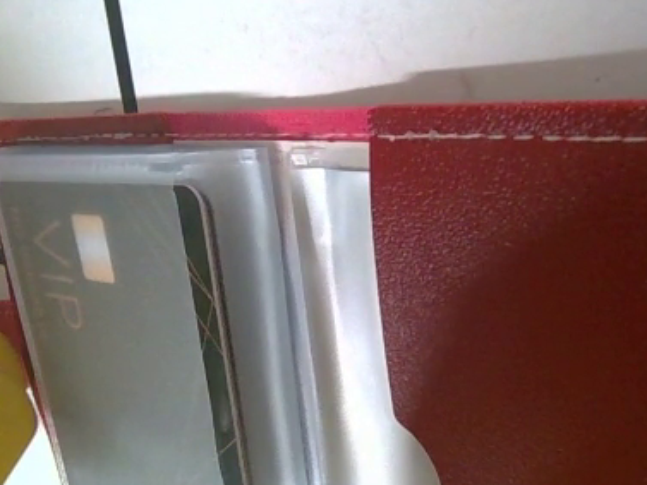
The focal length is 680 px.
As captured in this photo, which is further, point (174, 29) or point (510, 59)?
point (174, 29)

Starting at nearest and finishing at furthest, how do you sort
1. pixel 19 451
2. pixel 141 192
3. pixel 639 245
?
pixel 639 245
pixel 141 192
pixel 19 451

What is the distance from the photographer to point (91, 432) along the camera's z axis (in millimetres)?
125

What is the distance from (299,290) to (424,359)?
21 mm

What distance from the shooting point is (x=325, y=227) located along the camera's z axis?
0.292ft

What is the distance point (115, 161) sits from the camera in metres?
0.10

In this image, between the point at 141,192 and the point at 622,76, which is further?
the point at 141,192

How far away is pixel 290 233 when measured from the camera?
0.09 m

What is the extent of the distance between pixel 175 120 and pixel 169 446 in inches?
2.03

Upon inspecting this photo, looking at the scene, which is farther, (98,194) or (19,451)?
(19,451)

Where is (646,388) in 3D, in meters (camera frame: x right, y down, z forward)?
(0.033, 0.015, 0.064)

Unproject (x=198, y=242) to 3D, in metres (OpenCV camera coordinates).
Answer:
(-0.017, 0.000, 0.093)

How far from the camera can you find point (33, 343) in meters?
0.13

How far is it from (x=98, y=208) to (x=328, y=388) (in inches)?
1.73

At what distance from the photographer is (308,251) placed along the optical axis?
92 millimetres

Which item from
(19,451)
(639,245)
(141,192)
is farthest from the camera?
(19,451)

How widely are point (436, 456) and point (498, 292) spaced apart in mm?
26

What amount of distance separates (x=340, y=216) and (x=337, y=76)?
18 mm

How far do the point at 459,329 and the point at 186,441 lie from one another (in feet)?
0.17

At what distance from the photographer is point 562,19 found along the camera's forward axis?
6.9 cm

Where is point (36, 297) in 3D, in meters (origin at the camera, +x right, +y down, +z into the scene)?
(-0.051, 0.010, 0.126)

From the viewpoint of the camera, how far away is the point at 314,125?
8.8 cm

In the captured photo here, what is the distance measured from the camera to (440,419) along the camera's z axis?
83 mm
